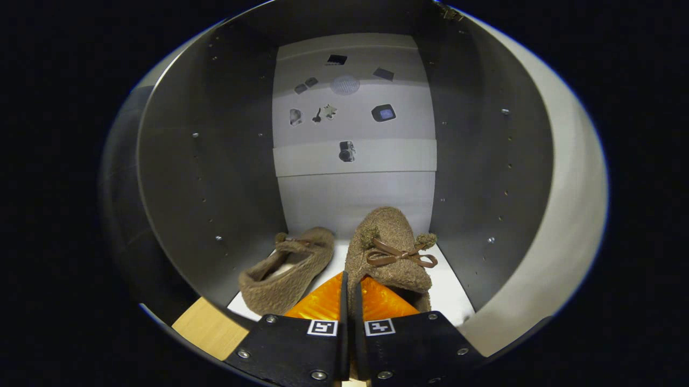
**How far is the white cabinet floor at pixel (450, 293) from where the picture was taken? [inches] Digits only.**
7.5

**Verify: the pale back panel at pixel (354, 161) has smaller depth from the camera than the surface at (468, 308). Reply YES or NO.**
NO

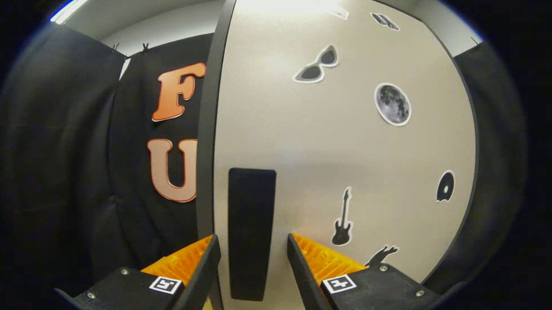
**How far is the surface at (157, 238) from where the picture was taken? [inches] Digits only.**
29.2

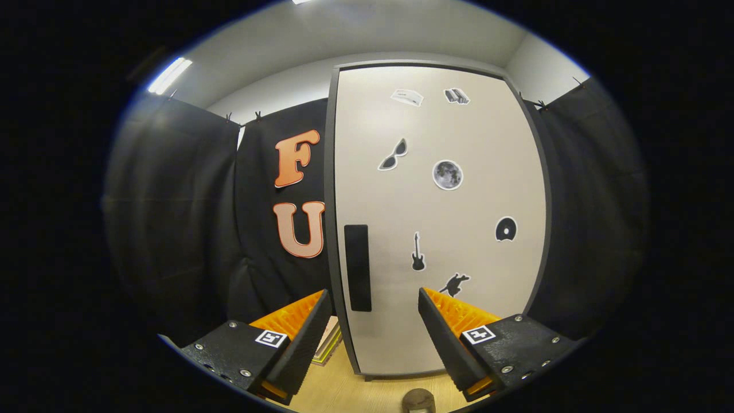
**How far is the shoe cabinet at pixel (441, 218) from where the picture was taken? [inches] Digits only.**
9.6

